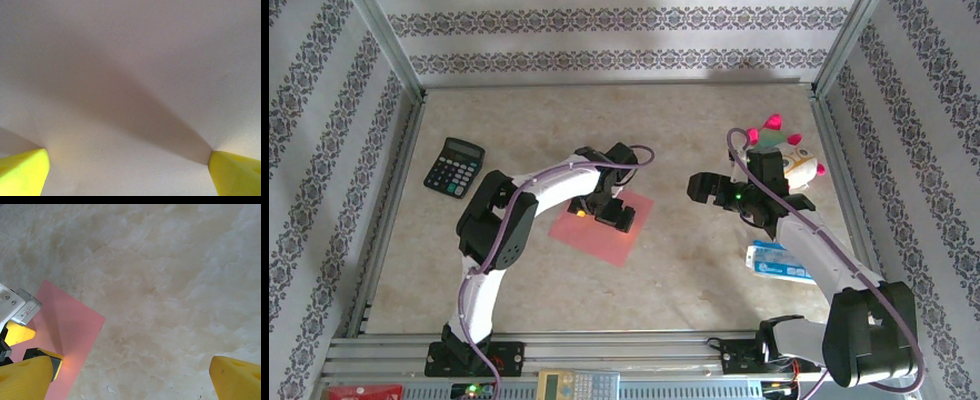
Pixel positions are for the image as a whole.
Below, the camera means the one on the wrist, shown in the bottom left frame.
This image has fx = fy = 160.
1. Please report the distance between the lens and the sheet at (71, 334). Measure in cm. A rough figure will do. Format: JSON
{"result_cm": 28}
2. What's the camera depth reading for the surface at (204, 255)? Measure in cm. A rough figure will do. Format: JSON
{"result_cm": 21}
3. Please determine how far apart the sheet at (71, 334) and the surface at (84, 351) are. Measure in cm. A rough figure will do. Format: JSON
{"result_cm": 4}
